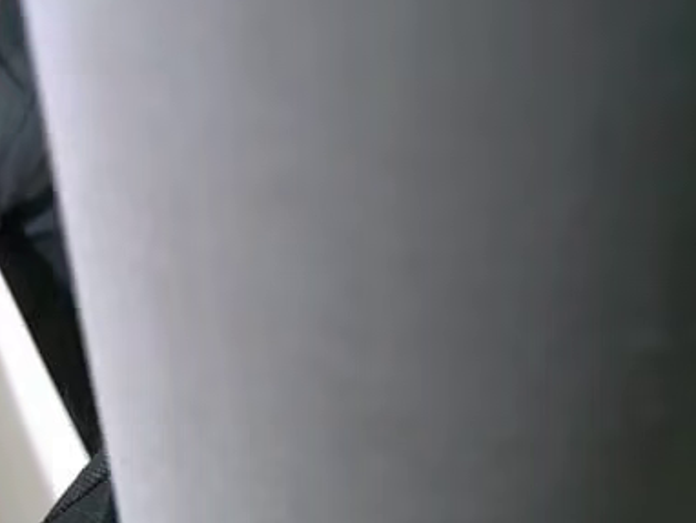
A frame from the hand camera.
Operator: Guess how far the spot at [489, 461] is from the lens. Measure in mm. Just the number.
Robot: 67
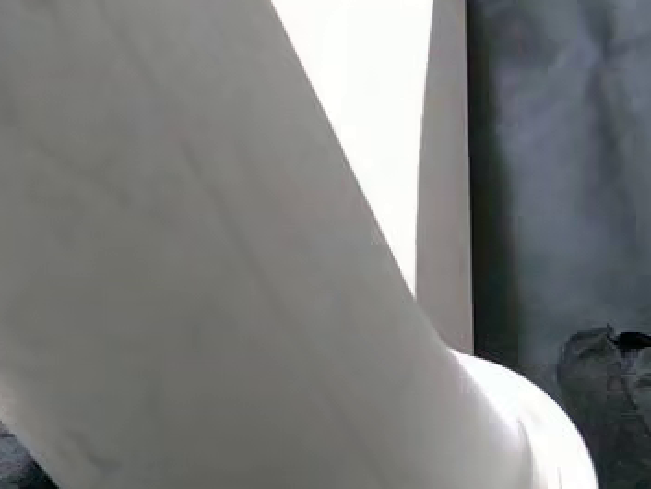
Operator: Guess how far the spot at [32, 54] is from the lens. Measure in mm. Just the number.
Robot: 52
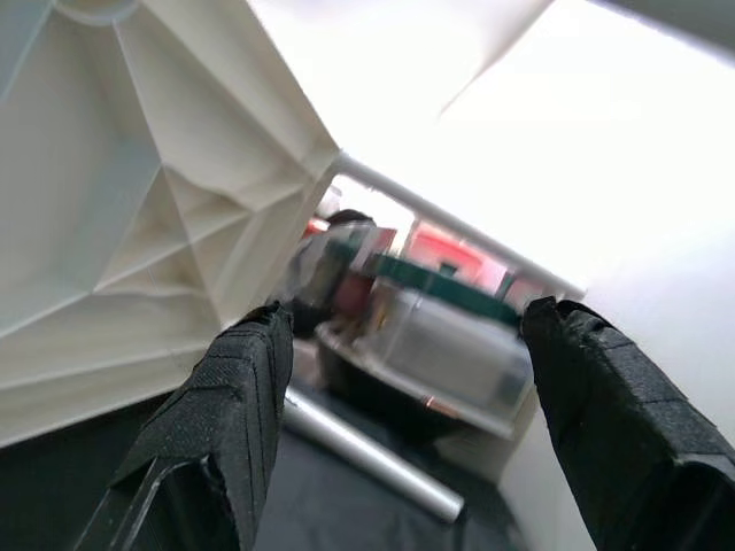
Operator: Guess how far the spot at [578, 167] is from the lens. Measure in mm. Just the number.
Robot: 895
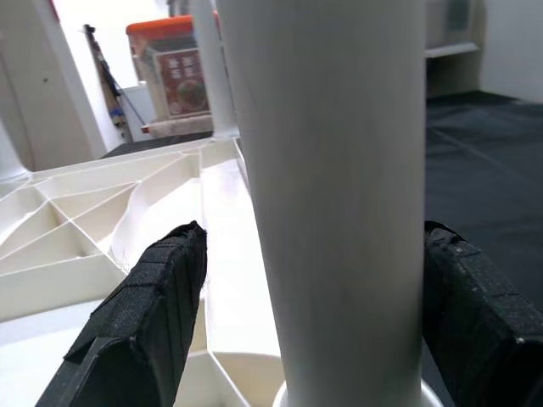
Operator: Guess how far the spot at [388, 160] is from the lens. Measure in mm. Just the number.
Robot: 65
